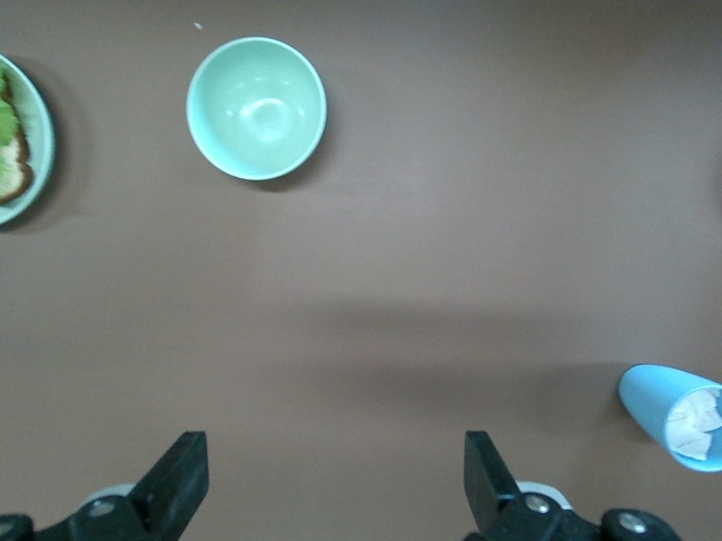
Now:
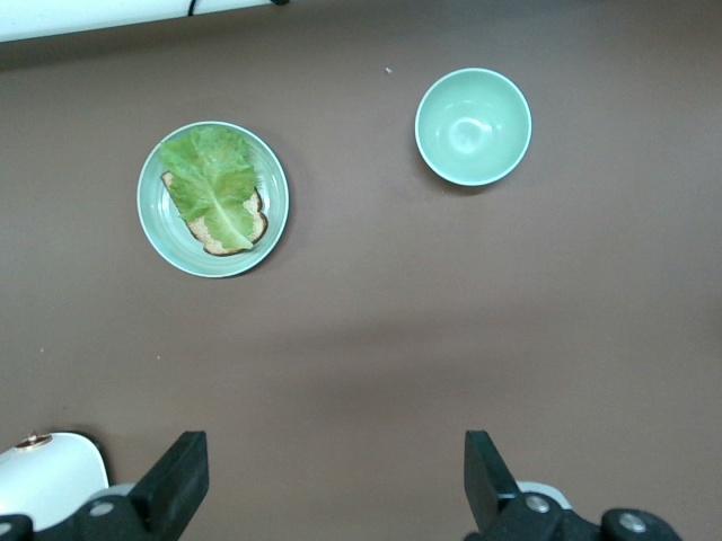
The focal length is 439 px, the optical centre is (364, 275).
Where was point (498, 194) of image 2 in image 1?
[295, 191]
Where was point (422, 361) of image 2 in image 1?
[186, 368]
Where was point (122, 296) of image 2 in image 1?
out of view
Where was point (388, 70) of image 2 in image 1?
[198, 26]
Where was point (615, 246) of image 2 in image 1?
[421, 279]
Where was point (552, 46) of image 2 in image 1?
[387, 30]
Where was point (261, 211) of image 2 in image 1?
[24, 162]
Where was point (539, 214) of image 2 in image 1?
[341, 226]
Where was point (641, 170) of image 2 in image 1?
[465, 197]
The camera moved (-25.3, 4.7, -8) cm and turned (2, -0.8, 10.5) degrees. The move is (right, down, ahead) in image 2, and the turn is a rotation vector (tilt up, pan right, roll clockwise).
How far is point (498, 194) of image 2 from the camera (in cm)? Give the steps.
Same point in image 1: (295, 191)
Lens distortion: small
Without the rotation = (295, 191) rotated by (-2, 0.8, -10.5) degrees = (289, 220)
Parallax in x = 289 − 498 = -209 px
Pixels from centre = 289 − 364 = -75 px
Depth = (focal length × move right − pixels from centre × move ahead) ÷ parallax = (439 × (-25.3) − (-75) × (-8)) ÷ (-209) = (-11106.7 − 600) ÷ (-209) = -11706.7 ÷ (-209) = 56.0 cm
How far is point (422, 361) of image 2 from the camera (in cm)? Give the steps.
Same point in image 1: (186, 368)
Lens distortion: small
Without the rotation = (186, 368) rotated by (-2, 0.8, -10.5) degrees = (213, 414)
Parallax in x = 213 − 422 = -209 px
Pixels from centre = 213 − 364 = -151 px
Depth = (focal length × move right − pixels from centre × move ahead) ÷ parallax = (439 × (-25.3) − (-151) × (-8)) ÷ (-209) = (-11106.7 − 1208) ÷ (-209) = -12314.7 ÷ (-209) = 58.9 cm
